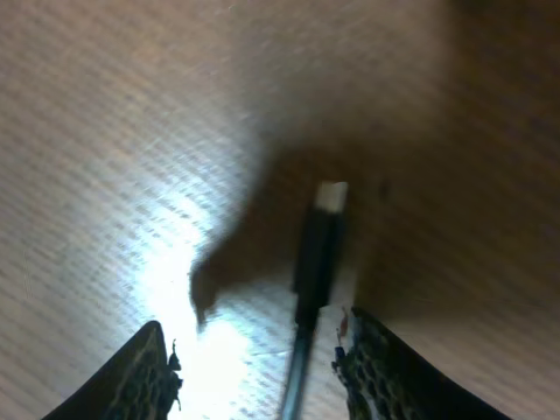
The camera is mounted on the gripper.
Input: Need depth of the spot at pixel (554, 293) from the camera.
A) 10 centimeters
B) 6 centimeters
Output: A
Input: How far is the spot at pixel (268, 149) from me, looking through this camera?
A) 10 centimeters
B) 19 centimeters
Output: A
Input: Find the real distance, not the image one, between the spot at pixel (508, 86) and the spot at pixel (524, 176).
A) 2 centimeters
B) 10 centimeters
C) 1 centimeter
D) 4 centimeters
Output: A
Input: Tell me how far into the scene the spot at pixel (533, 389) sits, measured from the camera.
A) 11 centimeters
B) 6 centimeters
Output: A
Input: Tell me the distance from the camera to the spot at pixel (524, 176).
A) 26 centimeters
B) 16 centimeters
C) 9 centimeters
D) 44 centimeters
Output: C
